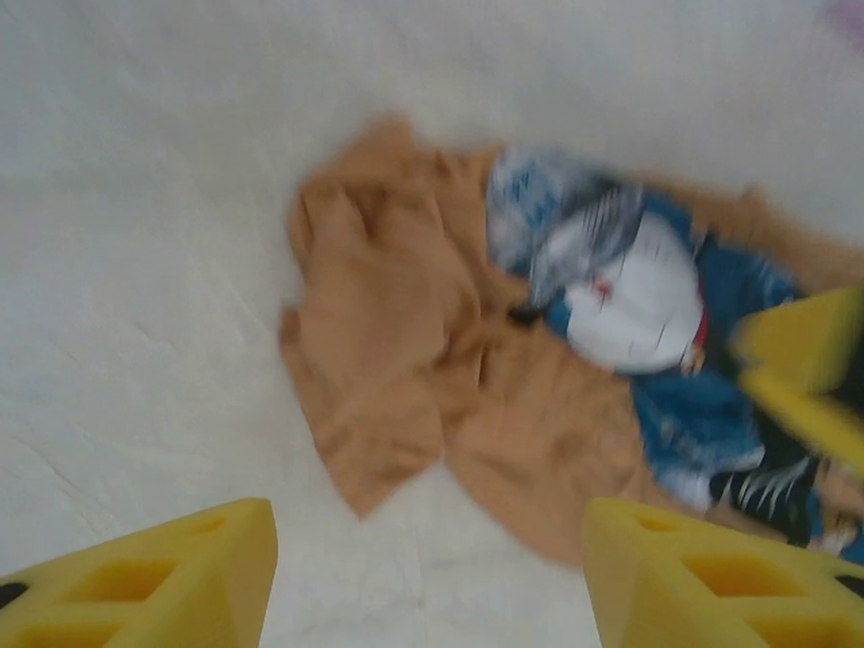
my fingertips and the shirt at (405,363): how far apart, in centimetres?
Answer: 18.5 cm
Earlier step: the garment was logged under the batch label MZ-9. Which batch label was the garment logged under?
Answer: The garment was logged under batch label MZ-9.
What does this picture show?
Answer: A crumpled brown piece of clothing with a printed picture on it lies on a pale surface, seen from above between yellow gripper fingers.
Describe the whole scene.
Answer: A rumpled brown garment with a blue, white and black print is spread on a whitish, slightly creased surface. Yellow gripper parts show at the bottom corners and on the right side. The image is rather blurry.
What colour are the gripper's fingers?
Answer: Yellow.
